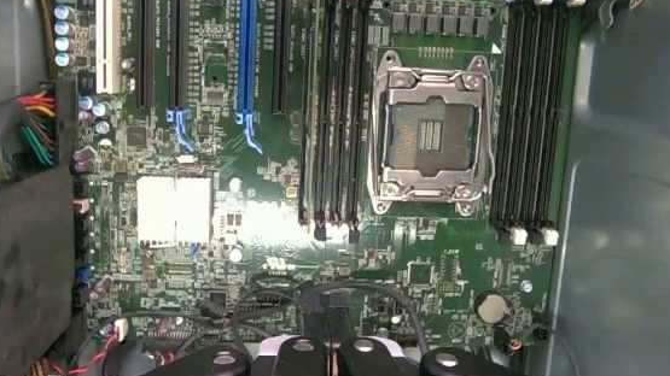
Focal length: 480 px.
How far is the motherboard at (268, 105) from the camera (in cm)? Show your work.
True span ≈ 30.6 cm
Endpoints: (80, 107), (570, 102)
Apparent span = sqrt((570 - 80)^2 + (107 - 102)^2) = 490 px
Distance from the camera = focal length * true span / apparent span = 480 * 30.6 / 490 = 30.0 cm
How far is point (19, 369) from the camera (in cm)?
22.8
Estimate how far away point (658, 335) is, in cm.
23.0
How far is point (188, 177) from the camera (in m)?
0.30
